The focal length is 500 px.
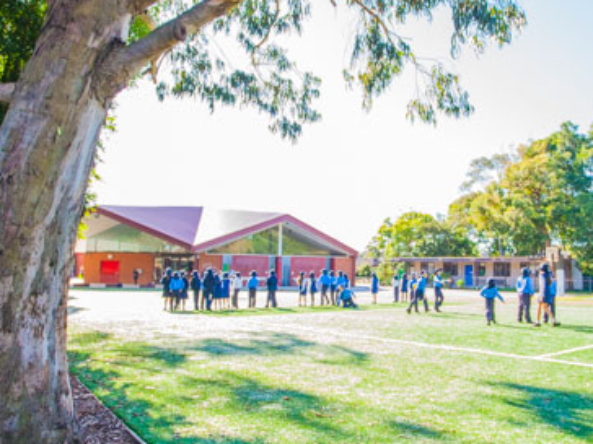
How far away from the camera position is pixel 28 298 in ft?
12.2

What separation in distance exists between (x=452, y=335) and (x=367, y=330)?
2193 millimetres

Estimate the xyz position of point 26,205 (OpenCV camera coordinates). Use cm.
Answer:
(-182, -10, 372)

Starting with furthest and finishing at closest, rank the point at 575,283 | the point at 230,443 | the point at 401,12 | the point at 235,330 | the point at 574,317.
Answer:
the point at 575,283, the point at 574,317, the point at 235,330, the point at 401,12, the point at 230,443

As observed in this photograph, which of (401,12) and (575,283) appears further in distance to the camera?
(575,283)

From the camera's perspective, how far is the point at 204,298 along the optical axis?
796 inches

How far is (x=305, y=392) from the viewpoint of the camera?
19.8 ft

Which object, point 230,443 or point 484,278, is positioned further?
point 484,278

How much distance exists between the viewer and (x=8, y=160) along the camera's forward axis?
3.76 m

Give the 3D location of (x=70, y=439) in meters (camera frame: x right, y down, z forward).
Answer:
(-1.66, 1.64, 3.91)

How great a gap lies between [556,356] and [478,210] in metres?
37.8

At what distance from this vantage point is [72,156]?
3921mm

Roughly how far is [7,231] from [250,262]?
39.0 meters

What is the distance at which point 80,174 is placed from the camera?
405cm

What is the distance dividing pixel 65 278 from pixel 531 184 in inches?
1726

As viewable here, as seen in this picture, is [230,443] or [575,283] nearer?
[230,443]

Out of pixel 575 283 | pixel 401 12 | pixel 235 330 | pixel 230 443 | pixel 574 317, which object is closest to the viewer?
pixel 230 443

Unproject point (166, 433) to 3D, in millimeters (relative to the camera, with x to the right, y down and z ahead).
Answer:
(-1148, 1924, 4636)

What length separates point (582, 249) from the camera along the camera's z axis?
138ft

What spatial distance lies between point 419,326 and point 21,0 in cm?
1160

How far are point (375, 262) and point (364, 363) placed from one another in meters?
52.0

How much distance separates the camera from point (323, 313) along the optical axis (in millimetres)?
18627

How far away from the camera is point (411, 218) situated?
55.8 meters
